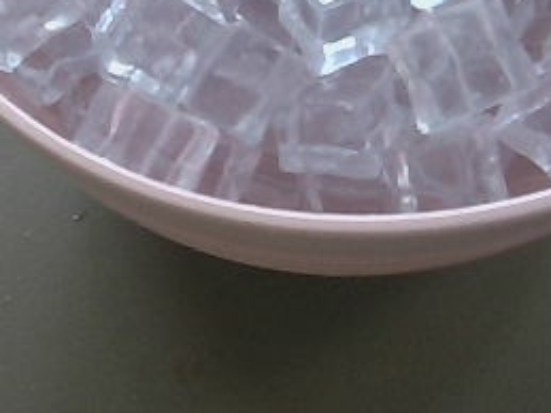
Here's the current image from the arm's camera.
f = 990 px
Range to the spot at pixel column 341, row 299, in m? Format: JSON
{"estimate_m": 0.256}
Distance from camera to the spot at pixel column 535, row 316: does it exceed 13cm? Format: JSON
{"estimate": true}
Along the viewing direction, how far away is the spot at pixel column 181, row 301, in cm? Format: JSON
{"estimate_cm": 25.4}
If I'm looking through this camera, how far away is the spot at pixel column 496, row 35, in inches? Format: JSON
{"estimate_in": 8.3}
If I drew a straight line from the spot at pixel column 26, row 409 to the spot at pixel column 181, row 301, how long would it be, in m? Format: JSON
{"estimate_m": 0.047}
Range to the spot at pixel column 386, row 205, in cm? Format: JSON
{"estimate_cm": 19.3}
